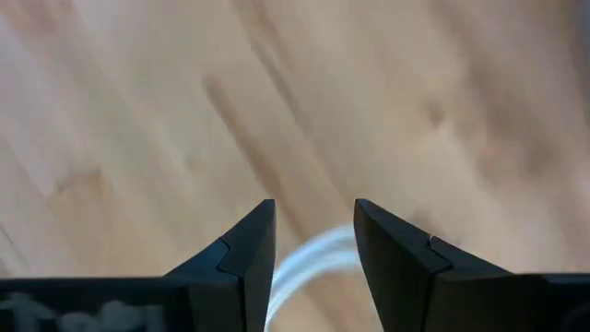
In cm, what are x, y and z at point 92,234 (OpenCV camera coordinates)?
(-13.7, 4.7, 20.3)

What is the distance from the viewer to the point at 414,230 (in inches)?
3.15

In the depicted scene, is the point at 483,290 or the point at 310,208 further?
the point at 310,208

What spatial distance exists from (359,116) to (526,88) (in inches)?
4.69

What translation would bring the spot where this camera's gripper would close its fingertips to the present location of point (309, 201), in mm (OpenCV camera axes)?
(0, 6, 96)

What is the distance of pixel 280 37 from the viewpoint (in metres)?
0.20

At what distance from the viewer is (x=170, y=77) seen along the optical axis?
0.20 meters

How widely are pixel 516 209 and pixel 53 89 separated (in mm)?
328

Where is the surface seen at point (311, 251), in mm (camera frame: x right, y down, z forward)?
(12, 59, 206)

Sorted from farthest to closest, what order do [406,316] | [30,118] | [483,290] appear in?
[30,118] → [406,316] → [483,290]

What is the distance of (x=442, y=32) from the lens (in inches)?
7.99

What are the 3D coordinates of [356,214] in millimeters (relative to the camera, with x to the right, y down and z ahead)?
(22, 17, 105)

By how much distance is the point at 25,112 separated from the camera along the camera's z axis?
198mm

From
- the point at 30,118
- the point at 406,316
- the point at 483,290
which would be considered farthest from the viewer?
the point at 30,118

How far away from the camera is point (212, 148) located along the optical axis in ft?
0.66

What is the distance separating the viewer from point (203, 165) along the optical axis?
0.666 ft

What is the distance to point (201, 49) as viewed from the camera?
0.656 feet

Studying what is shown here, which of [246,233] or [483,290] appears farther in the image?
[246,233]

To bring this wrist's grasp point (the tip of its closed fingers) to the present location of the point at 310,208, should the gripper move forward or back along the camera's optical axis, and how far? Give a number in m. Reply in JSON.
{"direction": "forward", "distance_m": 0.096}

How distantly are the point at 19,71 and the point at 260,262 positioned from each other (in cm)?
23.0

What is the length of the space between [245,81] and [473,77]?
0.511 feet

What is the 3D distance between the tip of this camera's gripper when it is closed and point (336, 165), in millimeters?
99

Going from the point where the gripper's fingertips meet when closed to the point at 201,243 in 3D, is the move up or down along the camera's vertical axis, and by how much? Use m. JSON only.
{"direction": "down", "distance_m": 0.035}

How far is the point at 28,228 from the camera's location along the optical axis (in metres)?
0.20

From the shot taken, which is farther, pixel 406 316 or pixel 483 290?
pixel 406 316

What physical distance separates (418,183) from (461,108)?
0.06m

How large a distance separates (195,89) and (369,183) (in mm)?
133
